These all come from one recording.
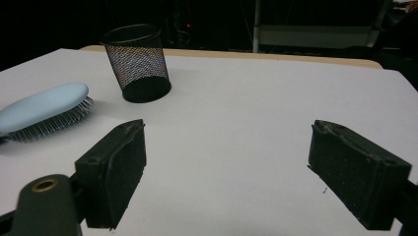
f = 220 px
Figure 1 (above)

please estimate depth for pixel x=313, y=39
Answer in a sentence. The camera is separated from pixel x=313, y=39 by 154.5 cm.
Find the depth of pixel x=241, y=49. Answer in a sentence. From the lens, pixel x=241, y=49 is about 187.2 cm away.
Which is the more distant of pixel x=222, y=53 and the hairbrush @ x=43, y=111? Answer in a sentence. In this photo, of pixel x=222, y=53 and the hairbrush @ x=43, y=111, the more distant one is pixel x=222, y=53.
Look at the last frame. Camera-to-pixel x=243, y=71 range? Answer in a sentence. Pixel x=243, y=71 sits 40.1 cm from the camera.
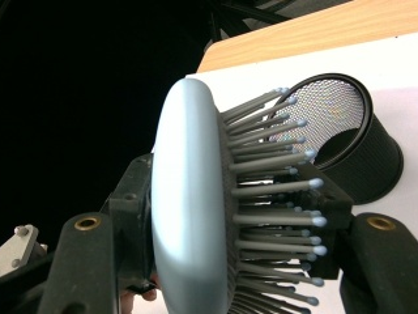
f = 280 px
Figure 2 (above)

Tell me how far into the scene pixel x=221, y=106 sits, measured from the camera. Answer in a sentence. Looking through the camera, pixel x=221, y=106 is about 49.6 cm away.
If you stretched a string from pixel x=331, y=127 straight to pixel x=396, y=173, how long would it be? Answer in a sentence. Taking depth into account, pixel x=331, y=127 and pixel x=396, y=173 are 7.4 cm apart.
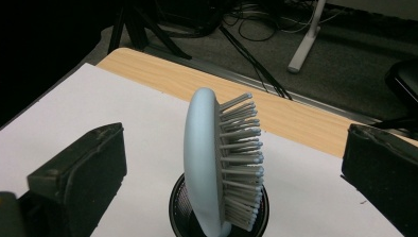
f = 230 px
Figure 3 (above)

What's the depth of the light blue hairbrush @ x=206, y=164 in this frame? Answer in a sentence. Relative to the camera, the light blue hairbrush @ x=206, y=164 sits at a depth of 10.4 cm.
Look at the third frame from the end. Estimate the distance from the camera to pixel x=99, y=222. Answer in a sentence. Looking through the camera, pixel x=99, y=222 is about 6.8 cm away.
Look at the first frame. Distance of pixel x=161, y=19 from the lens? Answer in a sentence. Looking through the camera, pixel x=161, y=19 is about 169.3 cm away.
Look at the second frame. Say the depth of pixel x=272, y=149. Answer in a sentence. The scene depth at pixel x=272, y=149 is 8.7 cm.
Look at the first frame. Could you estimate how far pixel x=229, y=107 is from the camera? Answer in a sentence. The distance from the camera to pixel x=229, y=107 is 30.9 cm.
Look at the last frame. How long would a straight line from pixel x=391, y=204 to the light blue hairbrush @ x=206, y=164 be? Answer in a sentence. The distance separating pixel x=391, y=204 and the light blue hairbrush @ x=206, y=164 is roughly 6.8 cm.
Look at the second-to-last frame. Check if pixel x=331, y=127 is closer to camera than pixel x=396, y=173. no
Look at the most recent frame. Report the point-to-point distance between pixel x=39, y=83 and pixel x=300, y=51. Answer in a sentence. From pixel x=39, y=83 to pixel x=300, y=51 it is 147.9 cm.
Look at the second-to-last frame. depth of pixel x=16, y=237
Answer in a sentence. Measured from the camera, pixel x=16, y=237 is 14.6 cm away.
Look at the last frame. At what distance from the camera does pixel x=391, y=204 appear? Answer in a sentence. Relative to the camera, pixel x=391, y=204 sits at a depth of 7.1 cm.
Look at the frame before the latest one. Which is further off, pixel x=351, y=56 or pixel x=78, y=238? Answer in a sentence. Between pixel x=78, y=238 and pixel x=351, y=56, the one that lies farther from the camera is pixel x=351, y=56.
